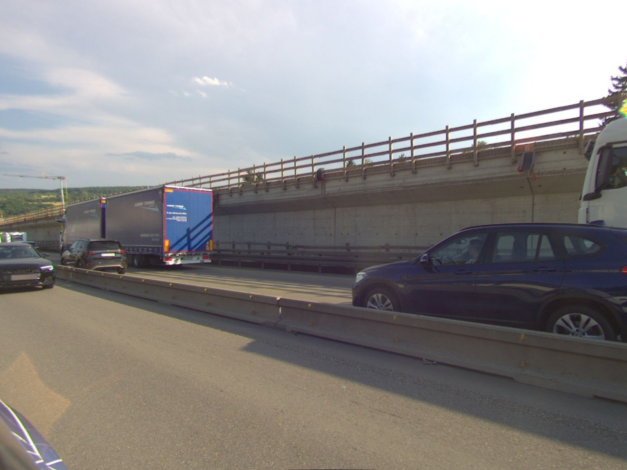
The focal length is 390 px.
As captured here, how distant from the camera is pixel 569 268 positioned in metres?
4.28

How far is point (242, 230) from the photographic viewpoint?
2734cm

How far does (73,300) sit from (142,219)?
10.5 meters

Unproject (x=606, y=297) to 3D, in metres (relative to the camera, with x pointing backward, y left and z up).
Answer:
(-4.06, -3.15, -0.65)

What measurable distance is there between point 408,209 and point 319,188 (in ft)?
16.4

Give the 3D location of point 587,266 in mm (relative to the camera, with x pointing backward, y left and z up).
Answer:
(-4187, -3033, -341)

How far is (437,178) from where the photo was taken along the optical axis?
628 inches

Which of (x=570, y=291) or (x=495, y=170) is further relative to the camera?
(x=495, y=170)

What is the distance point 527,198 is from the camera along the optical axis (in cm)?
1450

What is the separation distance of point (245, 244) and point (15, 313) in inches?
644

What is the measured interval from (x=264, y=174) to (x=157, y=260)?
25.1 ft

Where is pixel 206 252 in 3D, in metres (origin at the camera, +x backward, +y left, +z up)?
(-19.76, 5.32, -0.84)

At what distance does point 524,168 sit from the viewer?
1312cm

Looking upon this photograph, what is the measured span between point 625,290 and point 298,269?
1512 cm

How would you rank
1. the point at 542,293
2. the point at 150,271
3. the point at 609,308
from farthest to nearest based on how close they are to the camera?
1. the point at 150,271
2. the point at 542,293
3. the point at 609,308

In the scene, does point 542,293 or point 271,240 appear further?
point 271,240

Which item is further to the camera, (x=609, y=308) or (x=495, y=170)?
(x=495, y=170)

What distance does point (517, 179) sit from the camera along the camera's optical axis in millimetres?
13854

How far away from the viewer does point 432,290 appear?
5393 millimetres

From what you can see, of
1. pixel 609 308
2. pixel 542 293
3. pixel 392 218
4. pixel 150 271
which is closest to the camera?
pixel 609 308

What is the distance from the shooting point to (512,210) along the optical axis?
48.8 ft

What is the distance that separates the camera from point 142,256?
799 inches

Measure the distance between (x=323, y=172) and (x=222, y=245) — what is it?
991cm
